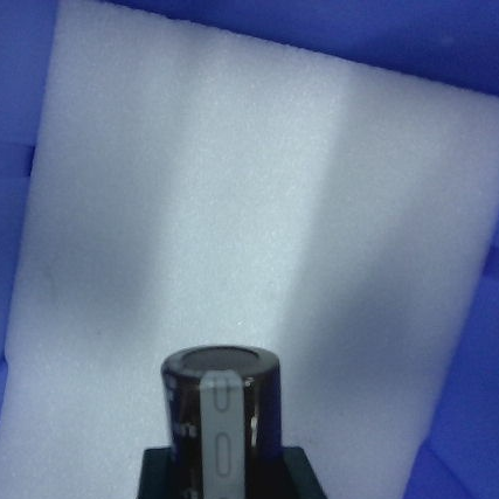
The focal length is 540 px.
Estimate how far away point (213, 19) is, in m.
0.203
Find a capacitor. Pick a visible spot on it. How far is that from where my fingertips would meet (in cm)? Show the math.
Where the fingertips would meet: pixel (223, 480), depth ≈ 16.0 cm
Capacitor: pixel (222, 390), depth ≈ 13.3 cm
Ahead = object depth − fingertip depth = 13.3 − 16.0 = -2.7 cm
Right of the fingertips ≈ -0.2 cm
Down from the fingertips ≈ -3.2 cm
Total distance = √(ahead² + right² + down²) = √((-2.7)² + (-0.2)² + (-3.2)²) = 4.2 cm
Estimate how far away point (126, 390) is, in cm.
23.7
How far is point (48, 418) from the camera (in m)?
0.238
